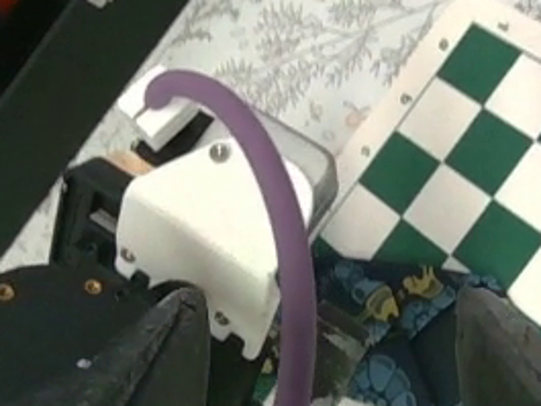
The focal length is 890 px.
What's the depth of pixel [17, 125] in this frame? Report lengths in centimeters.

It's about 58.9 cm away.

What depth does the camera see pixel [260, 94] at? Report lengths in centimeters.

Looks like 56.0 cm.

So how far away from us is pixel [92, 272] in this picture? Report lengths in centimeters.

Estimated at 22.6 cm.

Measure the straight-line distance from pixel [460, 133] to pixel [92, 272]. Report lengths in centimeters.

Roughly 29.5 cm.

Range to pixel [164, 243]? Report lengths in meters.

0.274 m or so.

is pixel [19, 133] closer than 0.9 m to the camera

Yes

